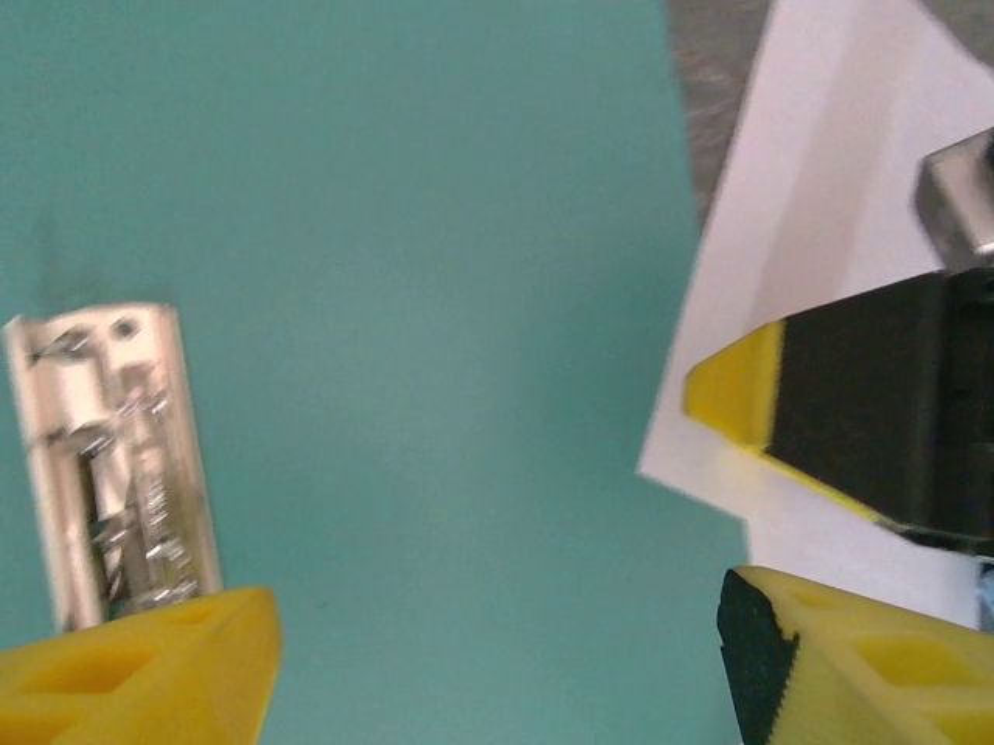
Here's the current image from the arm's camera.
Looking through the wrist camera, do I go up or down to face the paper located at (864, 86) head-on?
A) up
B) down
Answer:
A
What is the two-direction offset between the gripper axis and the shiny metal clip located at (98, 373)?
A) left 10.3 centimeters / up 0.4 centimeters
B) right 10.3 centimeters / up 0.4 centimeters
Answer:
A
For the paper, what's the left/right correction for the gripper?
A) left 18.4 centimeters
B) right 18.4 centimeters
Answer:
B
